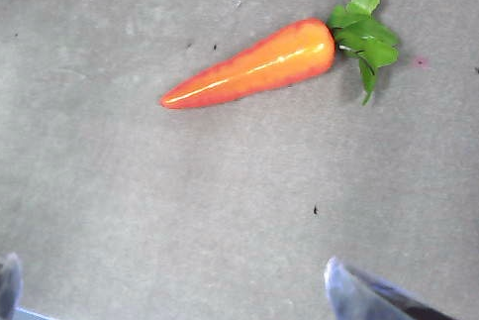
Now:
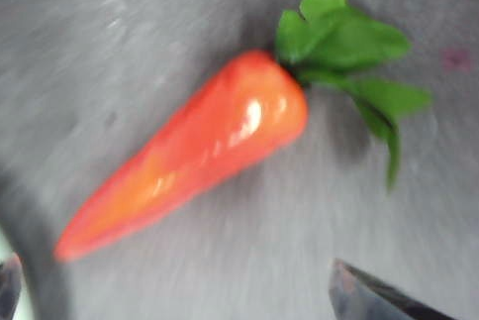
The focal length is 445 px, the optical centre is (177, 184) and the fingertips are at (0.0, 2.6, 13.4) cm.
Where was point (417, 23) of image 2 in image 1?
[406, 39]
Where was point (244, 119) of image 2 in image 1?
[300, 48]
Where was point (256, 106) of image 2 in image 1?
[308, 43]
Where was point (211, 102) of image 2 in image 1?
[283, 37]
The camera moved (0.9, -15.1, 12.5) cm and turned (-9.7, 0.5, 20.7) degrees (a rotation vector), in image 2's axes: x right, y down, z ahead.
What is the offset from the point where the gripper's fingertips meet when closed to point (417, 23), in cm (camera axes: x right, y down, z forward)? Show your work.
Same point in image 1: (406, 39)
Lens distortion: small
Without the rotation = (406, 39) rotated by (9.7, -0.5, -20.7) degrees = (336, -128)
Disparity in y = -128 - 23 = -151 px
Pixels from centre = -128 - 184 = -312 px
Depth = (focal length * move down - pixels from centre * move ahead) / disparity = (445 * (-15.1) - (-312) * 12.5) / (-151) = (-6719.5 - (-3900)) / (-151) = -2819.5 / (-151) = 18.7 cm
Right of the camera = (x - centre x) * depth / focal length = (417 - 177) * 18.7 / 445 = 10.1 cm
Down from the camera = (y - centre y) * depth / focal length = (23 - 184) * 18.7 / 445 = -6.8 cm
Offset = (right, down, depth) - fingertips = (10.1, -6.8, 18.7) - (0.0, 2.6, 13.4) = (10.1, -9.4, 5.3) cm
Between the fingers? no
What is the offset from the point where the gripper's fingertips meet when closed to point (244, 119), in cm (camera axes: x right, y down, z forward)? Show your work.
Same point in image 1: (300, 48)
Lens distortion: small
Without the rotation = (300, 48) rotated by (9.7, -0.5, -20.7) degrees = (231, -76)
Disparity in y = -76 - 119 = -195 px
Pixels from centre = -76 - 184 = -260 px
Depth = (focal length * move down - pixels from centre * move ahead) / disparity = (445 * (-15.1) - (-260) * 12.5) / (-195) = (-6719.5 - (-3250)) / (-195) = -3469.5 / (-195) = 17.8 cm
Right of the camera = (x - centre x) * depth / focal length = (244 - 177) * 17.8 / 445 = 2.7 cm
Down from the camera = (y - centre y) * depth / focal length = (119 - 184) * 17.8 / 445 = -2.6 cm
Offset = (right, down, depth) - fingertips = (2.7, -2.6, 17.8) - (0.0, 2.6, 13.4) = (2.7, -5.2, 4.4) cm
Between the fingers? no
